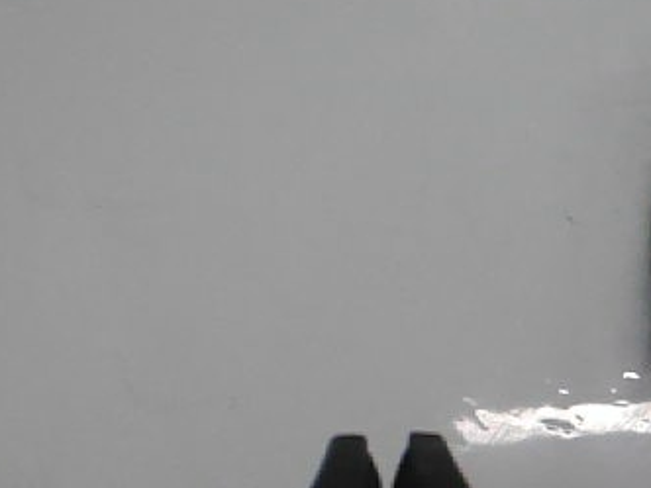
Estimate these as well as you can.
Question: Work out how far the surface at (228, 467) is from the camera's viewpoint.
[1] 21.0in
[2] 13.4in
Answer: 2

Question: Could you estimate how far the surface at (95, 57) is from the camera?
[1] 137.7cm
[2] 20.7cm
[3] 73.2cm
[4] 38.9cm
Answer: 4

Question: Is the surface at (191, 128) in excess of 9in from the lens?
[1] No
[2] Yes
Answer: 2

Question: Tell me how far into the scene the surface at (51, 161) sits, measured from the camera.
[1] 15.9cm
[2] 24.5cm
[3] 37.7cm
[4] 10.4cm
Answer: 3

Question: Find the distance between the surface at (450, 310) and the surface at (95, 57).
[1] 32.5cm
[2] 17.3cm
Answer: 2

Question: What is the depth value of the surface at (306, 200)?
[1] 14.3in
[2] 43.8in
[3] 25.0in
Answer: 1

